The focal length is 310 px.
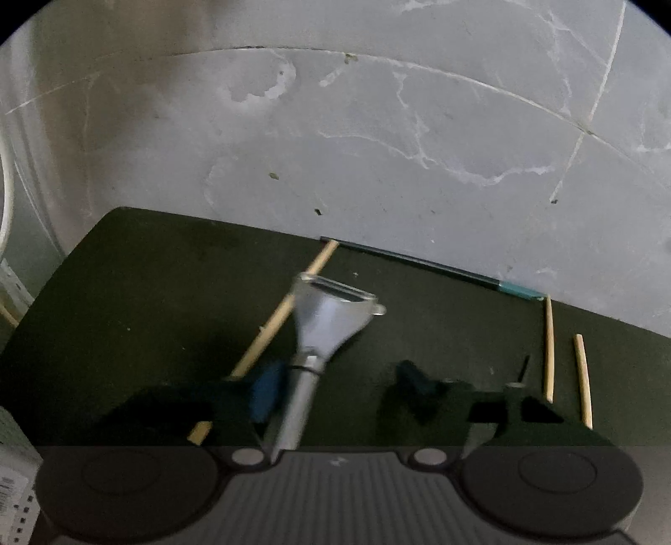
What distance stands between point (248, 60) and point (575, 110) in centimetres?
19.2

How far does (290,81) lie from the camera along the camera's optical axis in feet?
0.488

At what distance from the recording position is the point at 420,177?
0.591 feet

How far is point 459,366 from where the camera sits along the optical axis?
177 millimetres

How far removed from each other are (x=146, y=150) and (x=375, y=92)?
18.2 cm

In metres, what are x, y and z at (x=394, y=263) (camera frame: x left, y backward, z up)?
(-0.041, -0.226, 0.019)

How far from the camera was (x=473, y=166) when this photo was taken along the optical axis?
0.544ft

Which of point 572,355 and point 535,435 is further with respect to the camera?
point 572,355

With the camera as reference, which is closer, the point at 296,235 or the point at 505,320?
the point at 505,320

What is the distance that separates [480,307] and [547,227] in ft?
0.252

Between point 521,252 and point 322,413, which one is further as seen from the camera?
point 521,252

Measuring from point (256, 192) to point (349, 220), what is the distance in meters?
0.071

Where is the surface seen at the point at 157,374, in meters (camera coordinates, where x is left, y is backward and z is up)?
(0.104, -0.153, -0.049)

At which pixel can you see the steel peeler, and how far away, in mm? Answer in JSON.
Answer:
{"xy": [323, 327], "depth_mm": 159}

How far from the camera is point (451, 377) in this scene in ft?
0.564

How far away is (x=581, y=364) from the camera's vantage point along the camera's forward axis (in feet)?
0.582

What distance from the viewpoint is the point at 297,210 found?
0.219 m

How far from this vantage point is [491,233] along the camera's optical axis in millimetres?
197
